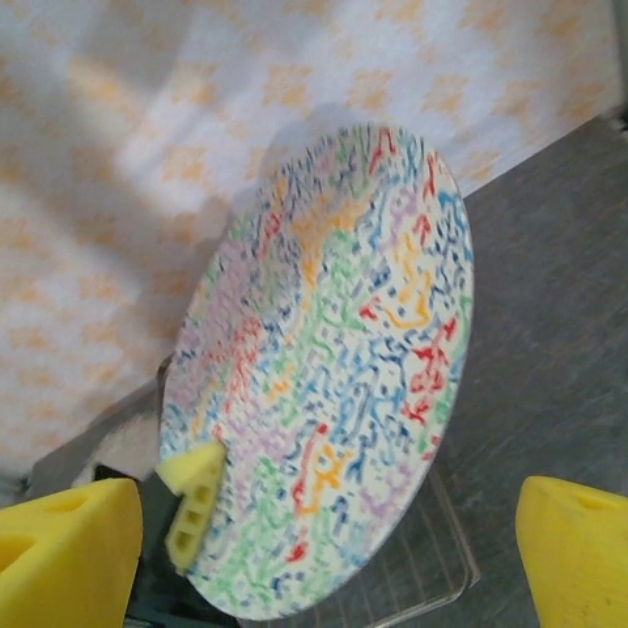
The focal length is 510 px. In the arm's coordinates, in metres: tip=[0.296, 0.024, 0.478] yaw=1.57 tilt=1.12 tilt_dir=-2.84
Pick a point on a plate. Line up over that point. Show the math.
Plate: at (335, 393)
Where the gripper would land: (620, 612)
Offset right in the image ~ -0.057 m
Offset up in the image ~ 0.073 m
Image right, in the arm's axes = (cos(yaw), sin(yaw)) = (cos(1.57), sin(1.57)) = (0.001, 1.000)
Image up, in the arm's axes = (-sin(yaw), cos(yaw)) = (-1.000, 0.001)
Move = offset right * image right + offset up * image up = -0.057 * (0.001, 1.000) + 0.073 * (-1.000, 0.001) = (-0.073, -0.057) m
New position = tip + move = (0.296, 0.024) + (-0.073, -0.057) = (0.223, -0.033) m
Length of the move = sqrt((-0.073)**2 + (-0.057)**2) = 0.093 m
Already lined up (within 0.02 m)? 0.093 >= 0.02, so no
